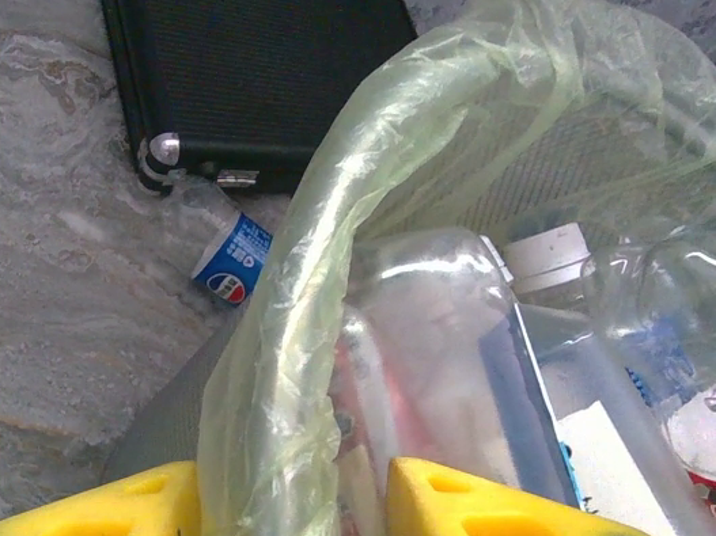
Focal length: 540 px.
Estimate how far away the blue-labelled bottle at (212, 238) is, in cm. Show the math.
True size ≈ 5.5 cm
Edges: (184, 269), (239, 209)
Size in pixels = sqrt((239 - 184)^2 + (269 - 209)^2) = 81 px
Distance = focal length * true size / size in pixels = 540 * 5.5 / 81 = 36.7 cm
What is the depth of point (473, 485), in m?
0.077
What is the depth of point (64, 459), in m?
0.308
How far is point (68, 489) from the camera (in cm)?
30.3
